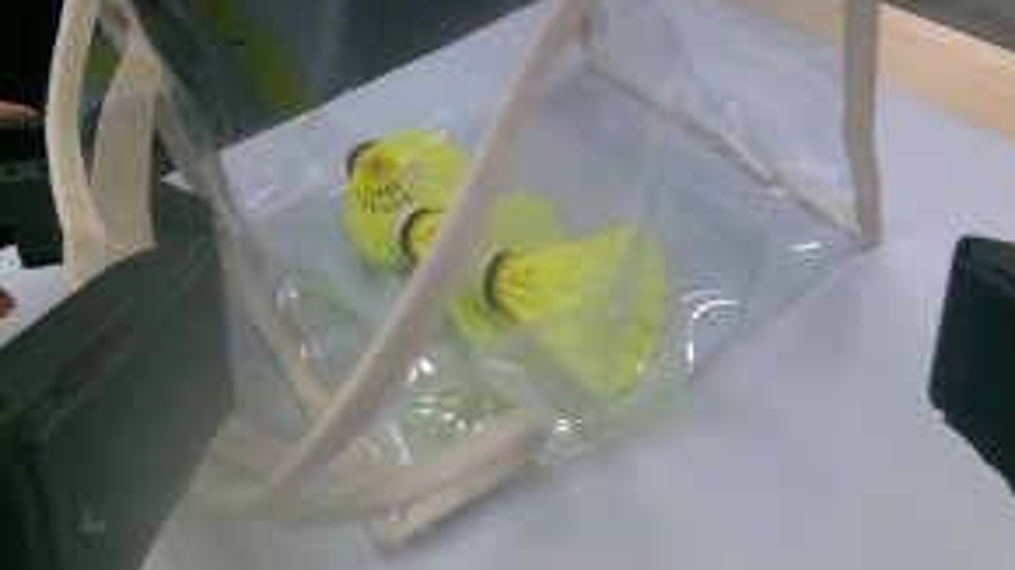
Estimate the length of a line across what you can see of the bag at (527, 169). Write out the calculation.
True size ≈ 27.7 cm
Edge pixels: (54, 169), (876, 169)
Size in pixels = 876 - 54 = 822 px
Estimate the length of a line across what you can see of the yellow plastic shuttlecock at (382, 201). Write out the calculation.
True size ≈ 6.4 cm
Edge pixels: (353, 242), (431, 134)
Size in pixels = √((431 - 353)² + (242 - 134)²) = 133 px
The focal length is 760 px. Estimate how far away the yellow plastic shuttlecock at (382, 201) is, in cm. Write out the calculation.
Distance from the camera = focal length · true size / size in pixels = 760 · 6.4 / 133 = 36.6 cm
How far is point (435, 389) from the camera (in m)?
0.312
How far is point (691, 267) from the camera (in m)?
0.344
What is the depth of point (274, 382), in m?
0.332
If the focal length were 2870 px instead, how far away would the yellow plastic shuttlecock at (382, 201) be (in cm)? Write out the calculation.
Distance from the camera = focal length · true size / size in pixels = 2870 · 6.4 / 133 = 138.1 cm
